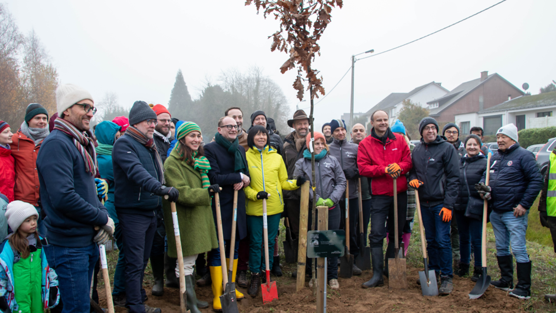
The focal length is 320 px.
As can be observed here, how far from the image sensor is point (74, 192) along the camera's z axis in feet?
8.03

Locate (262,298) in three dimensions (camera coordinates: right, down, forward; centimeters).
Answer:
(-20, 182, 411)

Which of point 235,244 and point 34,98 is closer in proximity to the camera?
point 235,244

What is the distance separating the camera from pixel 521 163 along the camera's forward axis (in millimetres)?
4227

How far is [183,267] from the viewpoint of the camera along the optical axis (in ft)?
10.7

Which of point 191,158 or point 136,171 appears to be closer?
point 136,171

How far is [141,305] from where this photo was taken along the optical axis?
3246mm

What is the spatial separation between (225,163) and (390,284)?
2.76 m

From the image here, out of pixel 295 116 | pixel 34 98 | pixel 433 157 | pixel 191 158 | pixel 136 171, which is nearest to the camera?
pixel 136 171

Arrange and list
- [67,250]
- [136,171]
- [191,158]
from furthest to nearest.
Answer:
1. [191,158]
2. [136,171]
3. [67,250]

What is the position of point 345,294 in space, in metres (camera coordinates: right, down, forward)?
(0.90, 1.81, 4.22)

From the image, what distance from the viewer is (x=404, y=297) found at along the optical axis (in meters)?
4.08

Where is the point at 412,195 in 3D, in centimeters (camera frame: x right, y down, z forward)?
(228, 66, 542)

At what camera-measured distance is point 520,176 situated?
4227 mm

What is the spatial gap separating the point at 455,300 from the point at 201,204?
131 inches

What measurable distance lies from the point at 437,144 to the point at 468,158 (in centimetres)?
90

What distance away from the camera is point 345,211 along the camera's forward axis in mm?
5430

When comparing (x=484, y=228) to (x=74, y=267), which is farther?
(x=484, y=228)

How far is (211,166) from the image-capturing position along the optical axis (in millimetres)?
4086

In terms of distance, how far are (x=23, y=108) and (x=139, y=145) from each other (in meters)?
25.6

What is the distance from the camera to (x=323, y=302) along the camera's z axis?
334 cm

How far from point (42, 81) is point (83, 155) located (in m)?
33.1

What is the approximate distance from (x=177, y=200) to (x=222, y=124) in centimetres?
119
